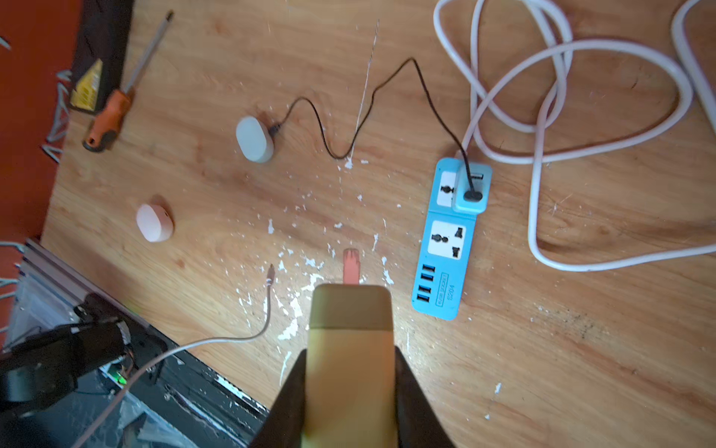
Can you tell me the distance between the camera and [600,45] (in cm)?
24.9

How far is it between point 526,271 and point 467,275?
0.198 feet

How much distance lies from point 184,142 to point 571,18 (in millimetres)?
527

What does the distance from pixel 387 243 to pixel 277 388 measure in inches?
9.90

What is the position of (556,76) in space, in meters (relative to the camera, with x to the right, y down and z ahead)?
(0.220, -0.141, 0.266)

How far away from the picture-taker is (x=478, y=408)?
28.7 centimetres

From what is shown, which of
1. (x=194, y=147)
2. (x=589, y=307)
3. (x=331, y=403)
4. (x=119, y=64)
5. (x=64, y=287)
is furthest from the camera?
(x=64, y=287)

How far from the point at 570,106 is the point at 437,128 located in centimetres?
13.3

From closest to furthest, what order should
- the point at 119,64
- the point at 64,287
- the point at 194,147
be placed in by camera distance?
1. the point at 194,147
2. the point at 119,64
3. the point at 64,287

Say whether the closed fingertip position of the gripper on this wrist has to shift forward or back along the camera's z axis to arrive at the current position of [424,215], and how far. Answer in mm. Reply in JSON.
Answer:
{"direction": "forward", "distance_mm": 208}

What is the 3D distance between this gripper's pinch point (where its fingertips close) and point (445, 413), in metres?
0.28

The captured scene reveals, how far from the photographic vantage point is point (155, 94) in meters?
0.42

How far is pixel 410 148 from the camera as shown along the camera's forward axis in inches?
12.13

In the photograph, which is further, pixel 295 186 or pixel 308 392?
pixel 295 186

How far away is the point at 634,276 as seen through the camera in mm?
249

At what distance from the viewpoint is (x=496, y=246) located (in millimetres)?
283

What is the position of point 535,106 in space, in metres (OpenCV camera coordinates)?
(0.201, -0.112, 0.271)

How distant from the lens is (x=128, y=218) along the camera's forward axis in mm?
439

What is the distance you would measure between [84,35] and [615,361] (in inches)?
34.15

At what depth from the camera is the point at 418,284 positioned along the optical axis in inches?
10.88

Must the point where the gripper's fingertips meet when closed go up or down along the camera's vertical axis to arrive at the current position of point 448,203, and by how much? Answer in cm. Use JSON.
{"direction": "up", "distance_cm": 6.6}

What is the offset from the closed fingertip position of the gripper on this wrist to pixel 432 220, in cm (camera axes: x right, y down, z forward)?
(8.9, -4.9, 17.7)

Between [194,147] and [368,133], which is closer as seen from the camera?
[368,133]

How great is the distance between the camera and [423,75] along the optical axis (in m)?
0.30

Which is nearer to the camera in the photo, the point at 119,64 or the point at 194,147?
the point at 194,147

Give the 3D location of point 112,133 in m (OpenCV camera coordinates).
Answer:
(-0.413, -0.138, 0.434)

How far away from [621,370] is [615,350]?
0.02 m
